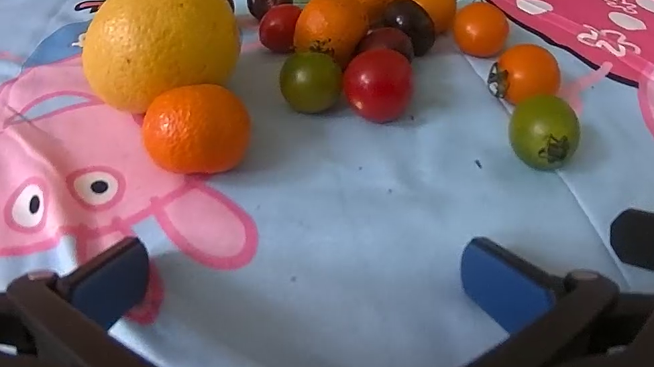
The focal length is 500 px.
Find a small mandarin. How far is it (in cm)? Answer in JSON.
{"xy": [197, 128], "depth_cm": 16.4}
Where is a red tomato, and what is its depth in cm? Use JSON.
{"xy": [378, 85], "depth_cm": 19.4}
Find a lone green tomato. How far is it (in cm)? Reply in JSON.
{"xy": [545, 132], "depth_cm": 17.0}
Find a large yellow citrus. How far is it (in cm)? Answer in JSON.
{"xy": [160, 38], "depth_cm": 17.4}
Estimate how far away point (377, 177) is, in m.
0.182
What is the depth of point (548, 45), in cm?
26.2
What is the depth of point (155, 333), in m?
0.129
